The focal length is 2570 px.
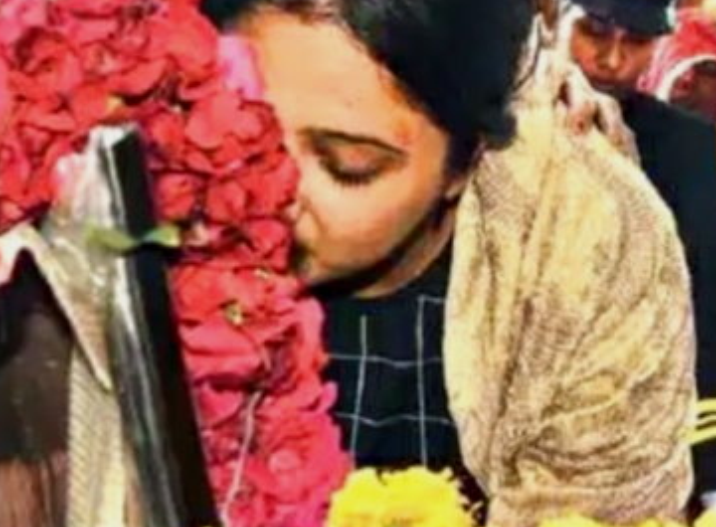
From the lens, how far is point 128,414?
1.72 meters

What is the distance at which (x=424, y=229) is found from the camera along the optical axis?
101 inches

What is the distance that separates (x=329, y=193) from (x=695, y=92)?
3.29m

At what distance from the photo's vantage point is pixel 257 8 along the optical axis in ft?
7.80

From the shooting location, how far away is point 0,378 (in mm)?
1805

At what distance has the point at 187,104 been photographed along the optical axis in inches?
73.3

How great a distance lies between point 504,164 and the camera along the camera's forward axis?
8.49ft

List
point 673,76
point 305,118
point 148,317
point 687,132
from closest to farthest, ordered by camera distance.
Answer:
point 148,317 → point 305,118 → point 687,132 → point 673,76

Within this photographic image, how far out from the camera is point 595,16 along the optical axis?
442 cm

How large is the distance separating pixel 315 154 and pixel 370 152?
0.21 ft

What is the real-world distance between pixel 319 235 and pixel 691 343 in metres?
0.57

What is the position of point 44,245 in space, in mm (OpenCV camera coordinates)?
(-212, -12, 1747)

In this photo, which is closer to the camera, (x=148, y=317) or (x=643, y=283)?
(x=148, y=317)

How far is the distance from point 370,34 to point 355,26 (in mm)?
17

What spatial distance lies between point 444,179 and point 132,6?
2.03 feet

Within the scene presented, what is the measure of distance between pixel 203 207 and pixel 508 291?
29.8 inches

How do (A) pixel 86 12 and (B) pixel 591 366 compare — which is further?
(B) pixel 591 366

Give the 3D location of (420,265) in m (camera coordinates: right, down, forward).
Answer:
(0.06, 0.00, 2.64)

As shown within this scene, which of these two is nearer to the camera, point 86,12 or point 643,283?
point 86,12

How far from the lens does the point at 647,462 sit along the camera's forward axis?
8.60 ft

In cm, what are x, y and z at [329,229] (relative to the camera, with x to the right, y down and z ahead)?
(-3, -3, 229)

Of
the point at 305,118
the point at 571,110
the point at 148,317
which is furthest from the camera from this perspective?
the point at 571,110

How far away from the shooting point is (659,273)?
8.64 feet
